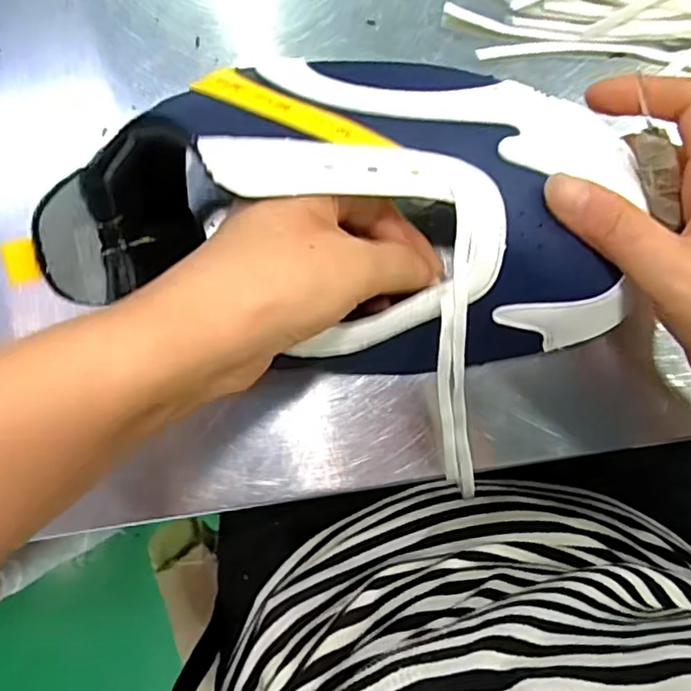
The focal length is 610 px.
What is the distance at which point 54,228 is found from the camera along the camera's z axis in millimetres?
231

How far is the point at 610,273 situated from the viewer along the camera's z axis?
0.245 meters

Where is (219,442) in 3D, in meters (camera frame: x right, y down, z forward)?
(-0.067, 0.052, 0.328)

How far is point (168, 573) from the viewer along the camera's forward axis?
0.526m

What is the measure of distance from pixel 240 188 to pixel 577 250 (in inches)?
5.25

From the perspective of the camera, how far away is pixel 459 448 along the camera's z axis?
305mm

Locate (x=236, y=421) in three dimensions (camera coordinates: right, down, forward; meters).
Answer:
(-0.058, 0.041, 0.327)

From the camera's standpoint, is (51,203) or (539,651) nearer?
(539,651)

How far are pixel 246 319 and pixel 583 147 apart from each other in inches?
6.22

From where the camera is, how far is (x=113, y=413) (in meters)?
0.186

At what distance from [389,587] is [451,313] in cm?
13.9

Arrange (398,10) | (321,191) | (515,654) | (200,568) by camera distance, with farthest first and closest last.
(200,568) → (398,10) → (321,191) → (515,654)

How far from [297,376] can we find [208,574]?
281 mm

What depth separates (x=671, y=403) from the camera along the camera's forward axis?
12.59 inches

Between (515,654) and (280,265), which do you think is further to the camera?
(280,265)

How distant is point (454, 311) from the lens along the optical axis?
25.9cm

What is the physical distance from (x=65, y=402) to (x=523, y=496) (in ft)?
0.935

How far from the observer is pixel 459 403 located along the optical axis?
11.39 inches

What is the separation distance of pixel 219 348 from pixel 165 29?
428 millimetres

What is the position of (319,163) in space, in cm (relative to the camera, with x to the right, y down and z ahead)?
(-0.9, -6.6, 22.4)

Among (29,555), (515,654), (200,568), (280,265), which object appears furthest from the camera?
(29,555)

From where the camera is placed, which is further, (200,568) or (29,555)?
(29,555)

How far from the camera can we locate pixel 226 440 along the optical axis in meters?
0.328
